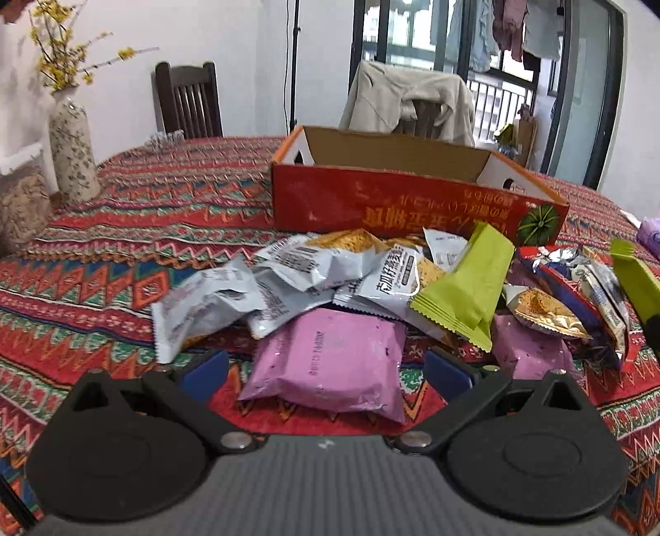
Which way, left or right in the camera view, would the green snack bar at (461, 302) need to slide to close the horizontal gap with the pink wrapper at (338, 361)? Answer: left
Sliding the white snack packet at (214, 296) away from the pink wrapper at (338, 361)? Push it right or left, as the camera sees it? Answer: left
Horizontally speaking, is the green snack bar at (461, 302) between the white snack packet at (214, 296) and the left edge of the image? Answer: no
